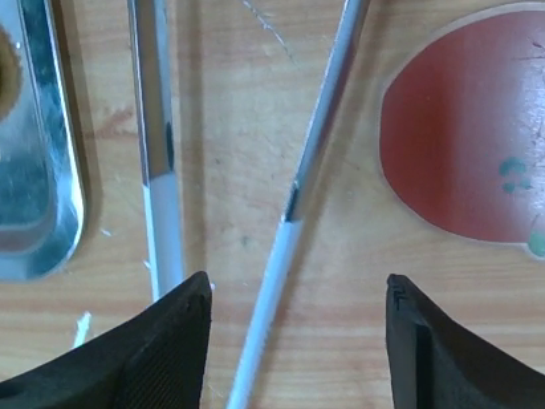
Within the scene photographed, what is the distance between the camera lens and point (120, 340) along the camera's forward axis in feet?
0.335

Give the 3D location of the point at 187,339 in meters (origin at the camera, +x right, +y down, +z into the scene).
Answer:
(-0.017, 0.028, 0.118)

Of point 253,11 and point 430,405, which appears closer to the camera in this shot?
point 430,405

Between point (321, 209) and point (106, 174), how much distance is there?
0.086 metres

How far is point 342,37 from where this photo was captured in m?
0.191

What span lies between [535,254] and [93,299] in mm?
178

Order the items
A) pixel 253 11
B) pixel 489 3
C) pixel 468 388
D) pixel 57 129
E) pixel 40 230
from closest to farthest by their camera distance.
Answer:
pixel 468 388 < pixel 489 3 < pixel 253 11 < pixel 57 129 < pixel 40 230

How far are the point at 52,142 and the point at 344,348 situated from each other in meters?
0.136

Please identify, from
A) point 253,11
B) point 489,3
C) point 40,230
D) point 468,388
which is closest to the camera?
point 468,388

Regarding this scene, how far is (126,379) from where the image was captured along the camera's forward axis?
86 mm

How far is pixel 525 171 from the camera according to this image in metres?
0.185

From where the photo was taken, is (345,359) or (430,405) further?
(345,359)

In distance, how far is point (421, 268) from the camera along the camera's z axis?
0.673 ft

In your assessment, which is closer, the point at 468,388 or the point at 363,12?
the point at 468,388

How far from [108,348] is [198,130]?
0.416ft

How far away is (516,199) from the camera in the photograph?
18.8cm

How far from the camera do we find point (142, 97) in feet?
0.712

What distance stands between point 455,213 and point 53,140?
0.492 ft

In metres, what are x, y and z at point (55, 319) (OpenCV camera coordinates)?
(-0.095, 0.050, 0.258)

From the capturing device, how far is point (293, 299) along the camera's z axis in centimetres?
22.3

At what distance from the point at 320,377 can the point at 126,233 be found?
0.320 feet

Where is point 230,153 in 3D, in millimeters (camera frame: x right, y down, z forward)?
(-15, -19, 213)

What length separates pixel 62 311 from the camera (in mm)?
255
